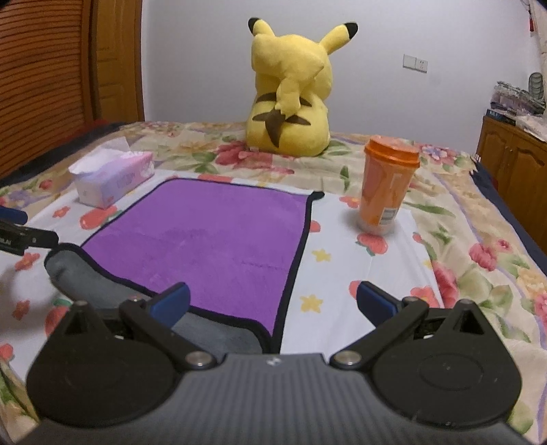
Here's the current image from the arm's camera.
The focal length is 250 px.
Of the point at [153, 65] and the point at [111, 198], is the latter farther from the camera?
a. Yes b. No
b. No
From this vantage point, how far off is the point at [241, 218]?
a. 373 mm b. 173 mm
a. 373 mm
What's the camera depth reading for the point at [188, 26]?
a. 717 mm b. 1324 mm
b. 1324 mm
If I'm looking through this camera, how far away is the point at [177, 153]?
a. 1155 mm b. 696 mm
b. 696 mm
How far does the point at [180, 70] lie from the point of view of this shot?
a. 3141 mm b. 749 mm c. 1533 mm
c. 1533 mm
